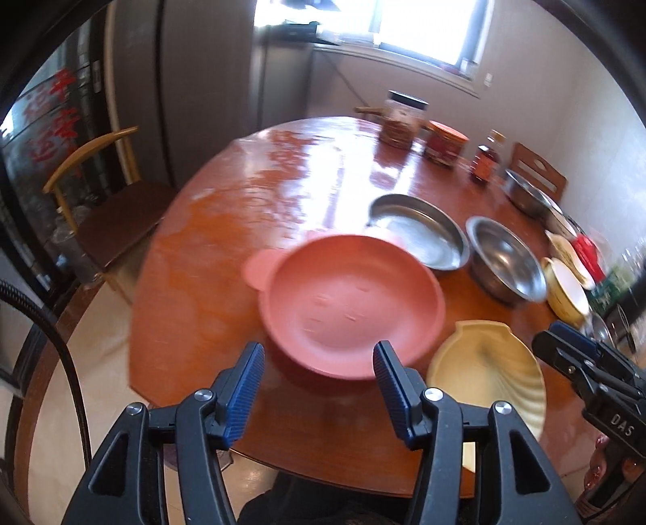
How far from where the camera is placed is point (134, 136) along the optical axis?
0.835 m

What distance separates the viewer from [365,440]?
0.151 metres

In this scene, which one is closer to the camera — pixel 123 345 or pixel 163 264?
pixel 163 264

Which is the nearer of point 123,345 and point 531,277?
point 531,277

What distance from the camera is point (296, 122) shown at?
0.538 m

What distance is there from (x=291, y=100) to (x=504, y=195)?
1.004m

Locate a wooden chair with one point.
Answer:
(104, 209)

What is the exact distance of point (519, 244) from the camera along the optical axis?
28.6 cm

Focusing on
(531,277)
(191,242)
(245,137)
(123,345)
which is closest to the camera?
(191,242)

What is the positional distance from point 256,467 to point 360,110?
1.588 m

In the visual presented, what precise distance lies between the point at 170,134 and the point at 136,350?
1103 mm

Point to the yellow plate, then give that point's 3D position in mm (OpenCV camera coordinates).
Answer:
(488, 371), at (164, 88, 190)

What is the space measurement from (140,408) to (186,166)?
3.924ft

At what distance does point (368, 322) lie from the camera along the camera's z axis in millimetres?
209

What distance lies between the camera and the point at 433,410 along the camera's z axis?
69 mm

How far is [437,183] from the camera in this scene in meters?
0.434

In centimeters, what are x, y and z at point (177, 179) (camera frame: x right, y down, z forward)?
(-71.2, -50.9, 101.0)

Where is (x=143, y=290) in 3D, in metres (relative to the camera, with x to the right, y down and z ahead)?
(-0.171, 0.008, 0.195)

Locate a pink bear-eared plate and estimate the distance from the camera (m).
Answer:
(351, 307), 0.217 m

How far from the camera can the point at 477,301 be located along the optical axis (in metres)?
0.251
